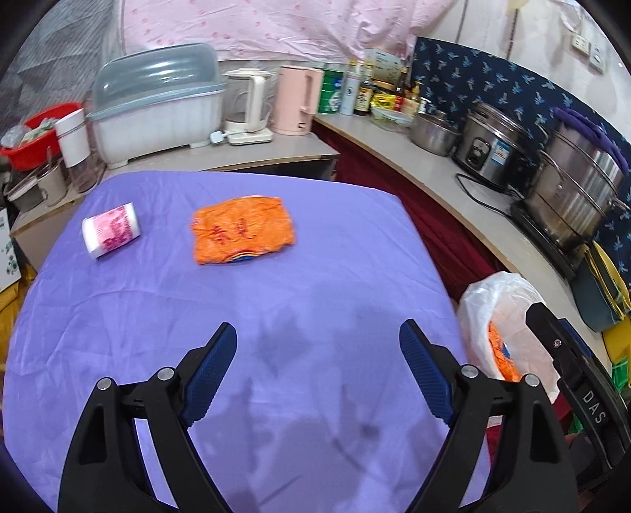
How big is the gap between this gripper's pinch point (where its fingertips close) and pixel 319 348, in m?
0.131

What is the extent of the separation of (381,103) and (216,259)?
3.179ft

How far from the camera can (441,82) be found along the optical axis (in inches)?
32.33

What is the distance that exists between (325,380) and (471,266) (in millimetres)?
471

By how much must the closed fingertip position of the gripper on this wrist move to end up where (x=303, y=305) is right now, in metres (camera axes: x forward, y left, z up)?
(0.149, 0.015, -0.023)

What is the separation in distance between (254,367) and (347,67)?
1.178m

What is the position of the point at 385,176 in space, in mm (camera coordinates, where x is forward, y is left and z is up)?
(656, -200, 231)

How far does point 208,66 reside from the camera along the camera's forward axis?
1.533 feet

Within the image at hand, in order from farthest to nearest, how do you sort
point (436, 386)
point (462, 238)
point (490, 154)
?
point (490, 154) > point (462, 238) > point (436, 386)

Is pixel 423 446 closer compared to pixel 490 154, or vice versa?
pixel 423 446

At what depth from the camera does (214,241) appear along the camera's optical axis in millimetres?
288

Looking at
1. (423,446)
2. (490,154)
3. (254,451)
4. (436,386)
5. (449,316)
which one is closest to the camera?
(436,386)

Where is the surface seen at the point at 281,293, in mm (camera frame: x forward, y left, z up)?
(285, 42, -44)

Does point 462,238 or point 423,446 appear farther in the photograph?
point 462,238

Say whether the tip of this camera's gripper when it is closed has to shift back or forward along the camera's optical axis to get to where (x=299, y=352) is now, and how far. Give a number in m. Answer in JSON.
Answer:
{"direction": "forward", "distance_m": 0.108}

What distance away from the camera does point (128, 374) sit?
169 millimetres

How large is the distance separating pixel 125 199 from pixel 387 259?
0.476 metres

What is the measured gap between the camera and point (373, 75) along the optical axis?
876 millimetres

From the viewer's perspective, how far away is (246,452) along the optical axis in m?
0.156

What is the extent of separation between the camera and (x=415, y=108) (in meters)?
0.881

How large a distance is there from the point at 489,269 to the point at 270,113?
803 mm

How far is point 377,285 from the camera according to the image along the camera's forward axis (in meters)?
0.323

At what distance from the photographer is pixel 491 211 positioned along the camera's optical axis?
516 millimetres

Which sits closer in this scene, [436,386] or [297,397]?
[436,386]

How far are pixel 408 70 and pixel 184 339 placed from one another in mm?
1414

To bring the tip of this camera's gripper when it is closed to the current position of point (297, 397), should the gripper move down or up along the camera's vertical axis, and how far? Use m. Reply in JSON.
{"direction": "down", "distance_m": 0.100}

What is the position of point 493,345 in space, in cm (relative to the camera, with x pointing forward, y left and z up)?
(34.2, -33.1, -16.6)
